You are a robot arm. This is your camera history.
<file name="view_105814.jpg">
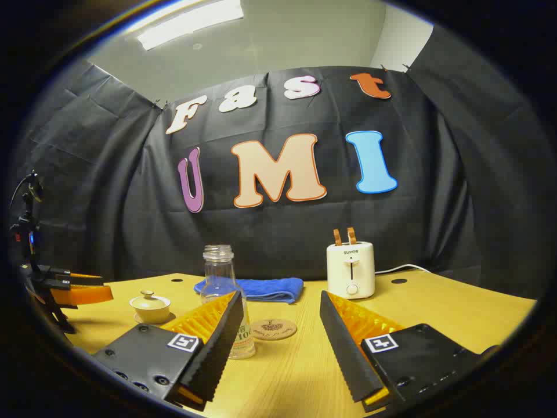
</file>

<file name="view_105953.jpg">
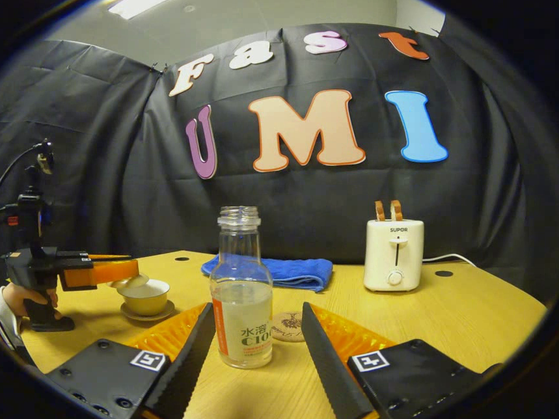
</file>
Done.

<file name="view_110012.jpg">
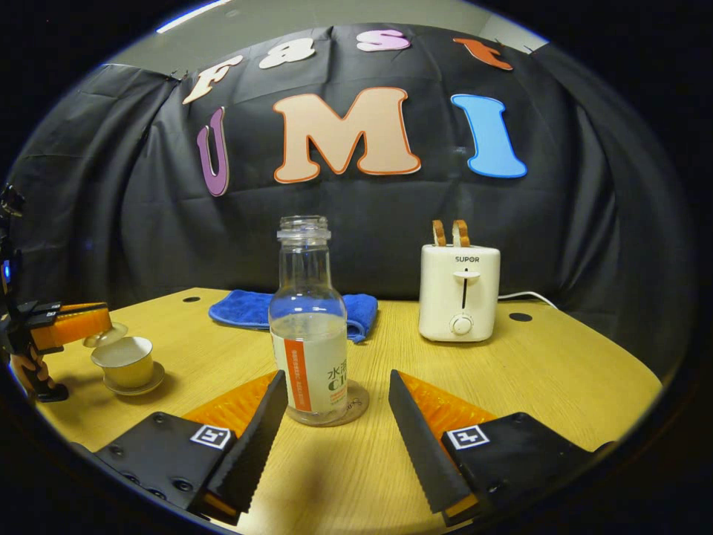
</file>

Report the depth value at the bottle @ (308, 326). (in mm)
151
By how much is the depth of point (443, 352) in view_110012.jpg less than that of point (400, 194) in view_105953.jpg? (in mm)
233
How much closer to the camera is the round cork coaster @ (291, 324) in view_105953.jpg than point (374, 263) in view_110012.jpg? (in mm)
332
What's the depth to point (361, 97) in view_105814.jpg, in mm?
679
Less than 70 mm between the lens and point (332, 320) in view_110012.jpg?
No
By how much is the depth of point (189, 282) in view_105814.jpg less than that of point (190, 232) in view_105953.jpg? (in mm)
207
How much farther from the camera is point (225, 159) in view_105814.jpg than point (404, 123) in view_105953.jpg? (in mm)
312
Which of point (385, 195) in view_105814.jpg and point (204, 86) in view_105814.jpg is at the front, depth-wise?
point (385, 195) in view_105814.jpg
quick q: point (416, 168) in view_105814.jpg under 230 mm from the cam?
No
